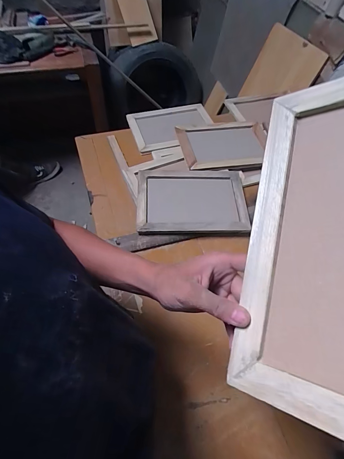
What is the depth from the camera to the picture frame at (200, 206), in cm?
76.4
